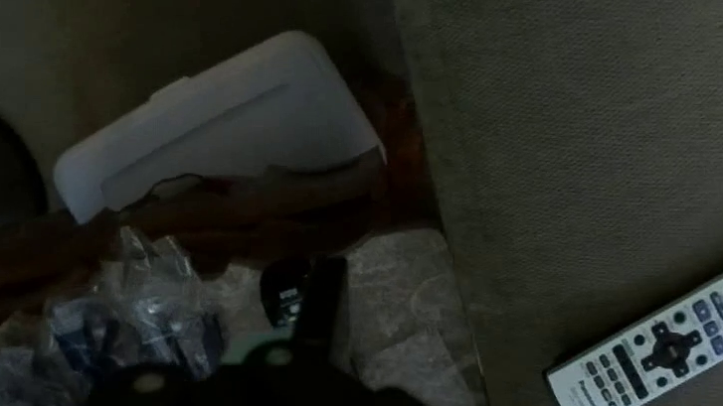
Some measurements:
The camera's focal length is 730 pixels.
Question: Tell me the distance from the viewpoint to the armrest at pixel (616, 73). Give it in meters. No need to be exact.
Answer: around 0.41 m

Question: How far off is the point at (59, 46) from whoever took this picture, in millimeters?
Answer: around 1101 mm

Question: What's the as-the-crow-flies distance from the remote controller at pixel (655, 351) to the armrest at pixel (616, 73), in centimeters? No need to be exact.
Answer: around 18 cm

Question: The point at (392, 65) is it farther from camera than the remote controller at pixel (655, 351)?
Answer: yes

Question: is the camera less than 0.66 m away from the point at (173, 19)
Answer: no

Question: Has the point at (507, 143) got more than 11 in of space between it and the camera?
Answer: yes

